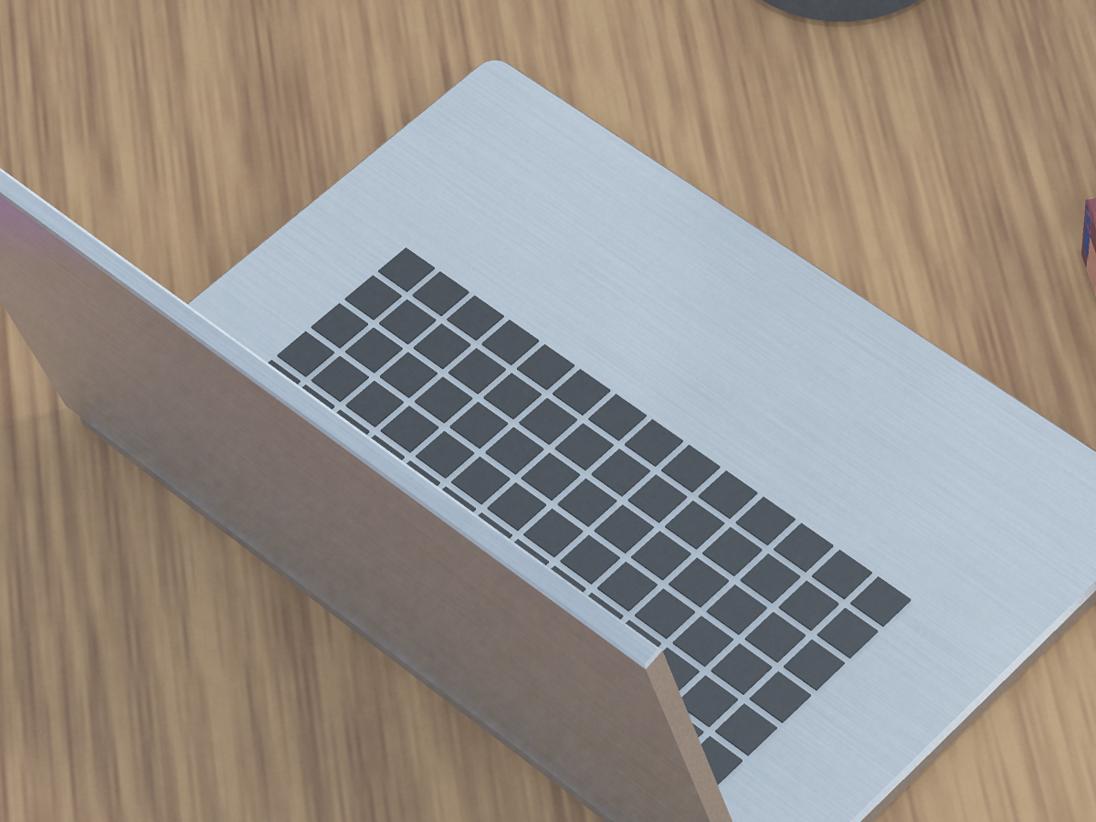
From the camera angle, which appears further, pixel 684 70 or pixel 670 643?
pixel 684 70

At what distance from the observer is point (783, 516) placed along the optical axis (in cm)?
160.5

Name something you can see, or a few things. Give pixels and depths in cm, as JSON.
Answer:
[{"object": "laptop", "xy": [604, 444], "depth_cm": 163.0}]

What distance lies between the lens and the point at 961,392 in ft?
5.38

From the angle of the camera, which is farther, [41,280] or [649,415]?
[649,415]

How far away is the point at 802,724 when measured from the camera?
1548mm

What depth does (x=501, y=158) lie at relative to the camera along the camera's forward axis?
1724mm

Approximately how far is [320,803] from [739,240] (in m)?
0.30

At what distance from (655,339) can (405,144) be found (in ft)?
0.48

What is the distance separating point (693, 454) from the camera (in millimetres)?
1625

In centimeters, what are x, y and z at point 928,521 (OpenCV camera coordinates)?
(14.4, 4.2, 160.2)

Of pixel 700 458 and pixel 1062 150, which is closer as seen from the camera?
pixel 700 458

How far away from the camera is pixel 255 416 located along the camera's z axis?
1.43m

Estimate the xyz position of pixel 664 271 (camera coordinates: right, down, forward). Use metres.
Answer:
(0.046, -0.055, 1.683)

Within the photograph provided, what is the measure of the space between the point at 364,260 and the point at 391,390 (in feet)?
0.22

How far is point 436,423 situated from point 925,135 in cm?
25.0

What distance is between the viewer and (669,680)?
1.33m

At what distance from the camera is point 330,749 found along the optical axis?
1565mm
